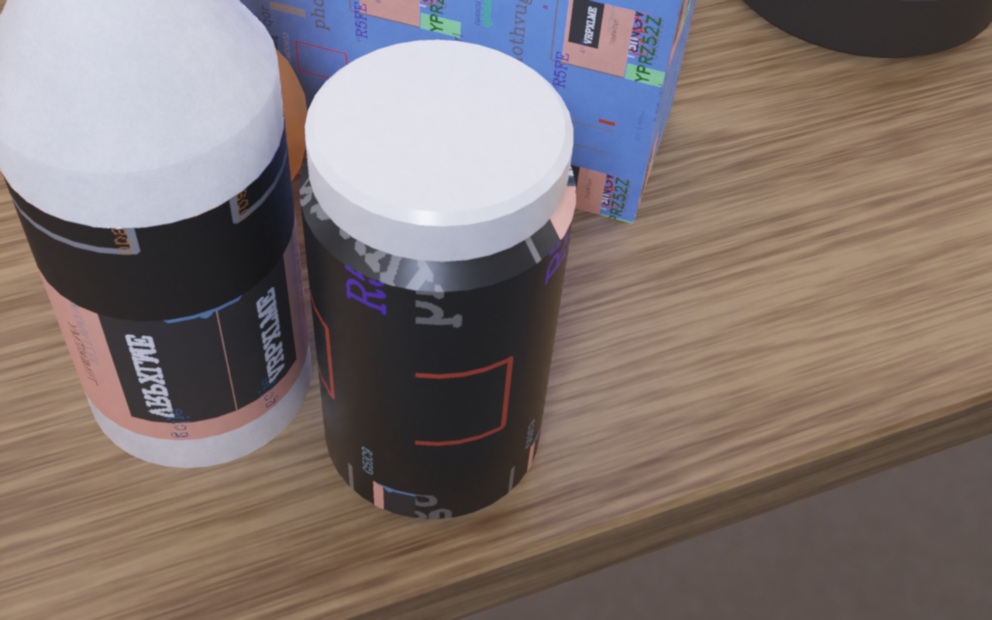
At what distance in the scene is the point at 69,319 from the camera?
11.95 inches

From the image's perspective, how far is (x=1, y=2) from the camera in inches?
18.60

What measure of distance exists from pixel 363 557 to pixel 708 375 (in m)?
0.12

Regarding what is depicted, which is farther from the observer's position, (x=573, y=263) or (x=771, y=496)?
(x=573, y=263)

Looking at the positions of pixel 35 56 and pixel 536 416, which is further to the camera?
pixel 536 416

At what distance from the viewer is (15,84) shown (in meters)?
0.25

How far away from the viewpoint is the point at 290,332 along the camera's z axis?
33.1 centimetres

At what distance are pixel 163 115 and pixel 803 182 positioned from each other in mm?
257

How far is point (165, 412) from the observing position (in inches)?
12.73

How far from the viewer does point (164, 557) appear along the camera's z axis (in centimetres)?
32.8

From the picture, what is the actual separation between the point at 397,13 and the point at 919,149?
20.6cm

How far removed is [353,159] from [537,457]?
0.14 m

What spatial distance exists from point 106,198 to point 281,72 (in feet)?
0.43

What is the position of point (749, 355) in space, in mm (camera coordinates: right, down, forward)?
(81, 15, 383)

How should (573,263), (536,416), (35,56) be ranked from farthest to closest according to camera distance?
(573,263), (536,416), (35,56)

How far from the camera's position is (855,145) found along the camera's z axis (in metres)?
0.45

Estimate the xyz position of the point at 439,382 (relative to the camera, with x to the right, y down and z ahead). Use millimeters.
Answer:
(-13, 17, 281)

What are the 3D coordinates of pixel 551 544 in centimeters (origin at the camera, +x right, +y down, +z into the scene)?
(1.6, 6.6, 33.8)

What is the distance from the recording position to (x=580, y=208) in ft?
1.37

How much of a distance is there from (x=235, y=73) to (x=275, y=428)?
125 millimetres

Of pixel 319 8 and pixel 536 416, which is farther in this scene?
pixel 319 8

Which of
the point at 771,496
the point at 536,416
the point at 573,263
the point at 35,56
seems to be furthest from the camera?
the point at 573,263

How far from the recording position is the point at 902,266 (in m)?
0.41
